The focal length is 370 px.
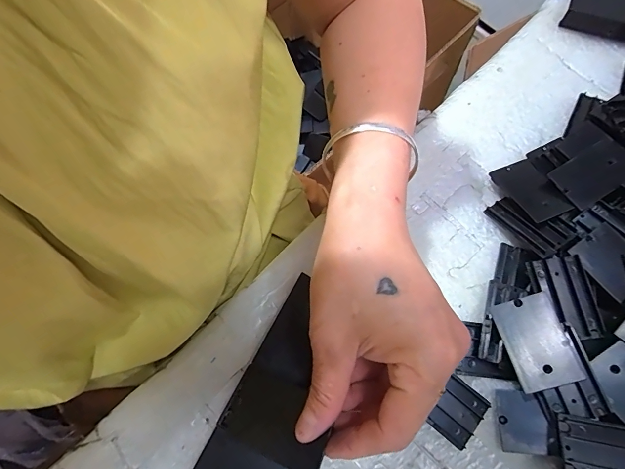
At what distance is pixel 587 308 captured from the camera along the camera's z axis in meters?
0.233

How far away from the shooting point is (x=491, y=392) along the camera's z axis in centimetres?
23.6

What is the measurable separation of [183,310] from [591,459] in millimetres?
241

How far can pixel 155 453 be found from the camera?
0.228m

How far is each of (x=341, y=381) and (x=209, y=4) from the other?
168 millimetres

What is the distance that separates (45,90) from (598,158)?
0.337 meters

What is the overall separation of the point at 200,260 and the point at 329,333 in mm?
80

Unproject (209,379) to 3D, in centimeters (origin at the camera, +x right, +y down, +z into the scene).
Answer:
(-6.7, 9.6, 24.1)

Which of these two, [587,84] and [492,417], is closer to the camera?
[492,417]

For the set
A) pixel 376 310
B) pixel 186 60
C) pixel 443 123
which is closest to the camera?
pixel 186 60

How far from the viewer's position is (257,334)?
0.820ft

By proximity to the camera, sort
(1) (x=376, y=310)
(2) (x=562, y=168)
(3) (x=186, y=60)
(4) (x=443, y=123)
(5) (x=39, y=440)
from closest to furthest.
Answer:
(3) (x=186, y=60), (1) (x=376, y=310), (2) (x=562, y=168), (4) (x=443, y=123), (5) (x=39, y=440)

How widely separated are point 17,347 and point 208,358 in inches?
4.57

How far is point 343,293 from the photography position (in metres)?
0.162

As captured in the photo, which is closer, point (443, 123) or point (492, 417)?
point (492, 417)

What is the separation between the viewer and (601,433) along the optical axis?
199 millimetres

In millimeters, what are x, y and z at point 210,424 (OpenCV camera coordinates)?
(-65, 122, 233)

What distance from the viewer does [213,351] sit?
247mm

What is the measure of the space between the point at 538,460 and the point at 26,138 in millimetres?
309

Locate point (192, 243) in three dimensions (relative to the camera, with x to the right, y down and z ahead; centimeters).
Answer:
(-6.0, 0.5, 18.7)

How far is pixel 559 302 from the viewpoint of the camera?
23.6 cm

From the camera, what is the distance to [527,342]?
0.224 meters

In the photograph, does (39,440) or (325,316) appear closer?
(325,316)
